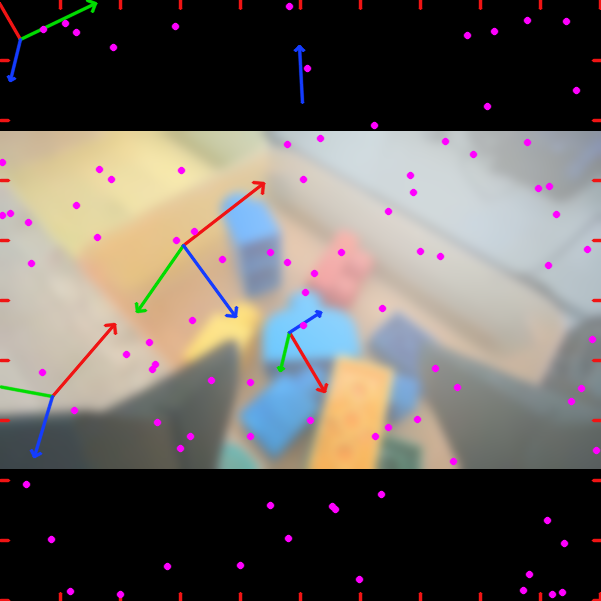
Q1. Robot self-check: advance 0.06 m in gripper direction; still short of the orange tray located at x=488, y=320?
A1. yep

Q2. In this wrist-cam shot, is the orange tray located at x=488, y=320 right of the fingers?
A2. yep

